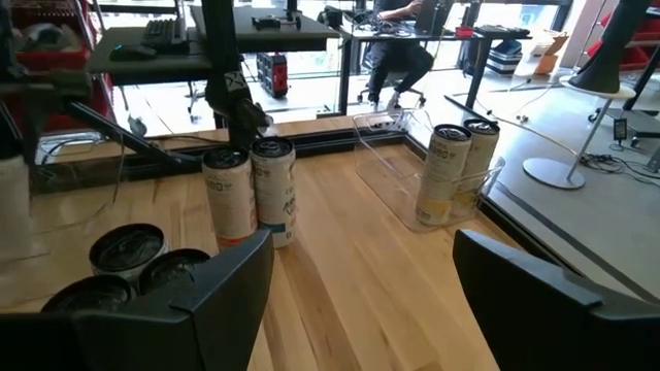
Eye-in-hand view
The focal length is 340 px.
### What would the soda can at x=450, y=143 measure tip to tip? Round it. Answer in a sentence.
It measures roughly 6 inches.

### Tell me the width of the soda can at x=450, y=143 in the real world. Round it. Tell me briefly.
Best guess: 2 inches.

### Let me know the depth of the soda can at x=450, y=143. Round it. Tell me briefly.
Estimated at 19 inches.

